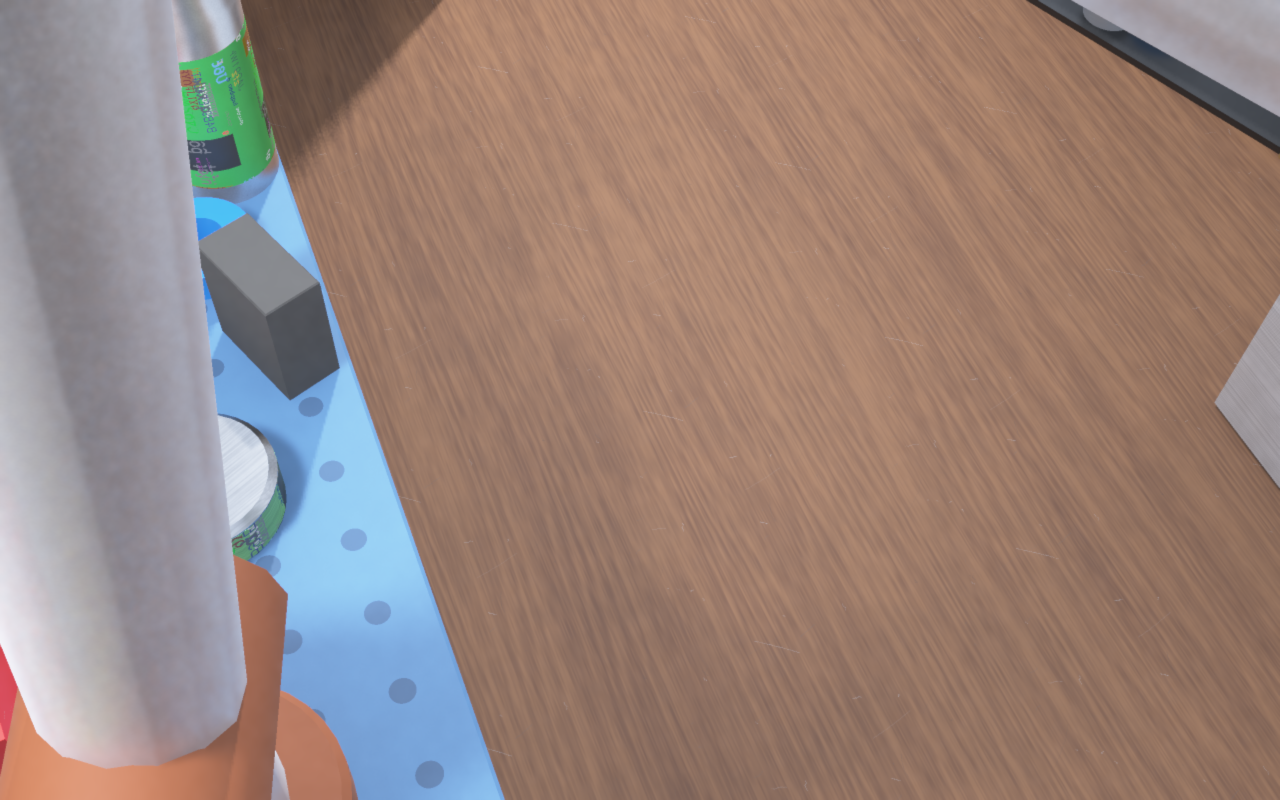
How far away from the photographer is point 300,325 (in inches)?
30.60

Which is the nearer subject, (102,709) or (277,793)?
(102,709)

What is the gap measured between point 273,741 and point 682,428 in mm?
1014

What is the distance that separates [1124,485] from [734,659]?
0.467 metres

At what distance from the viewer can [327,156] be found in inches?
69.66

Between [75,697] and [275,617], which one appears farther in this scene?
[275,617]

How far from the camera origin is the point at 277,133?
1.790 meters

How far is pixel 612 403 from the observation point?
1.564 m

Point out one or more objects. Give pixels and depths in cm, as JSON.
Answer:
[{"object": "box", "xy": [268, 305], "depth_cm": 75.5}]

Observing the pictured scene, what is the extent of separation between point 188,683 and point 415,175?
1.340 m

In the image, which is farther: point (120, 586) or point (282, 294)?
point (282, 294)

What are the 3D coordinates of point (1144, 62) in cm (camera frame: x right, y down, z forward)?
(66.4, -44.4, 189.7)

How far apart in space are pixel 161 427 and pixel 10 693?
0.373 metres

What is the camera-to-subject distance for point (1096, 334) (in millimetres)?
1639

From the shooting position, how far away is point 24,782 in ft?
1.659

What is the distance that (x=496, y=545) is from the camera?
1.457m

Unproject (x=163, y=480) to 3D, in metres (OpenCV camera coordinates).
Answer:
(-0.125, 0.021, 0.380)

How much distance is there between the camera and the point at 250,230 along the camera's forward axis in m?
0.785
